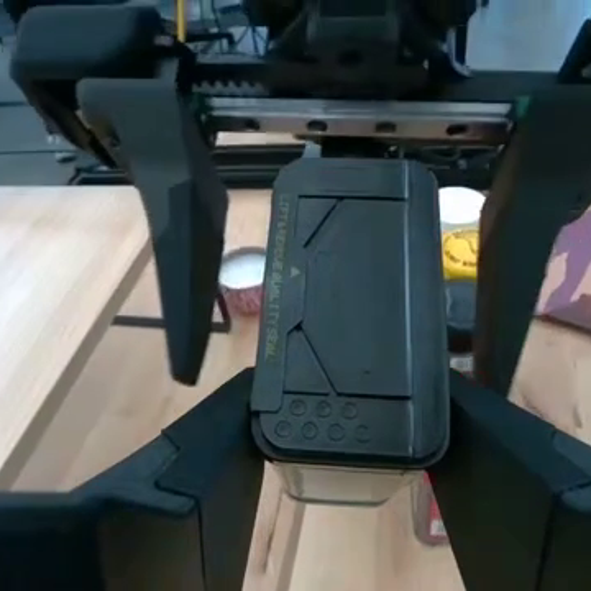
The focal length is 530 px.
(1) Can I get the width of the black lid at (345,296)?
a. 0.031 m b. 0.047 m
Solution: a.
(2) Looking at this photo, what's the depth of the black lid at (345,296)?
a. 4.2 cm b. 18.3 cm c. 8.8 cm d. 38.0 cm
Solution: c.
